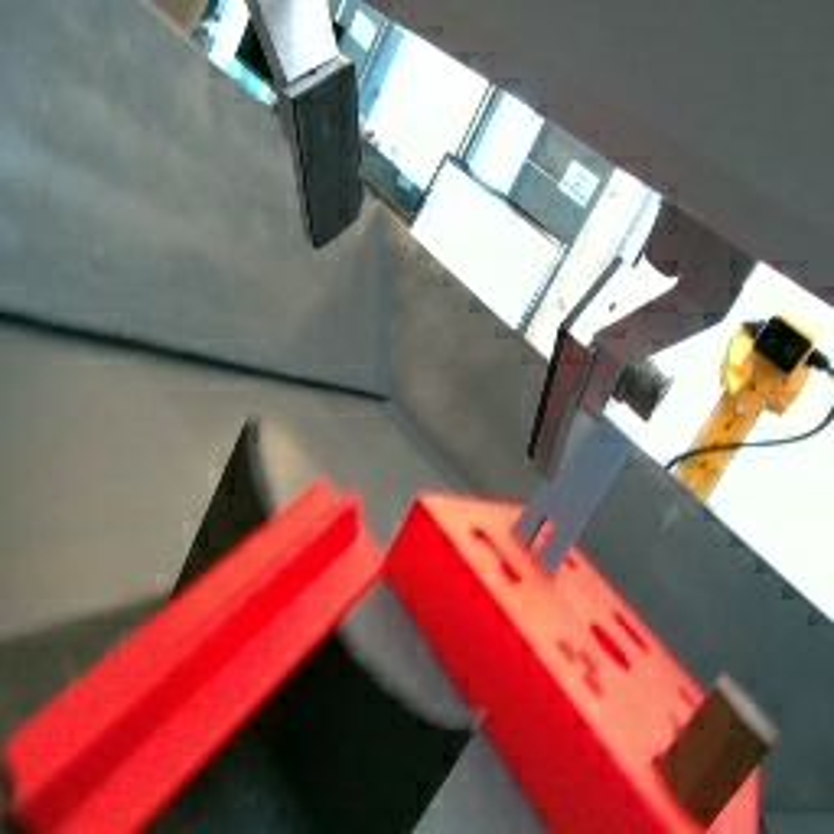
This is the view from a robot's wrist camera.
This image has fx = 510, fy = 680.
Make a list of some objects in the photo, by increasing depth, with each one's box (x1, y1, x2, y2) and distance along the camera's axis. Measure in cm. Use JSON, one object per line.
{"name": "red plastic bar", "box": [3, 482, 384, 834], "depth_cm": 12.3}
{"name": "brown wooden block", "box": [658, 674, 779, 827], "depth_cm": 25.1}
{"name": "red plastic bar", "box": [388, 495, 759, 834], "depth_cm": 27.6}
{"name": "yellow camera mount", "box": [674, 316, 814, 498], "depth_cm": 54.3}

